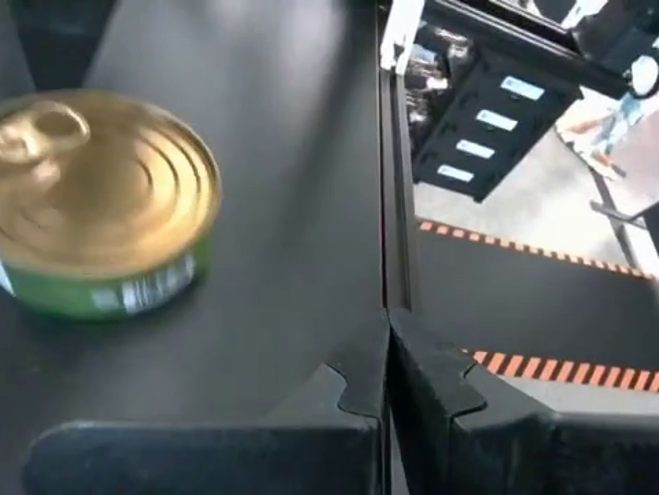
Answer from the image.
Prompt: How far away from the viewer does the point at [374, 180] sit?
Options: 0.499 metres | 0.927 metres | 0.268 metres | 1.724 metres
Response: 0.268 metres

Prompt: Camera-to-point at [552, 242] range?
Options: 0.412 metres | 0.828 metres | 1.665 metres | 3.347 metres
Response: 1.665 metres

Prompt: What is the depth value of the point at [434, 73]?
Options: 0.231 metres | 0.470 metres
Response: 0.470 metres

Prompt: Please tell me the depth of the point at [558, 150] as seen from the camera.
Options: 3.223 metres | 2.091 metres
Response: 2.091 metres

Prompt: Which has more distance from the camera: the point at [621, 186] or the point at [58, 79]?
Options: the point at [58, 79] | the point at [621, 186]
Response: the point at [621, 186]

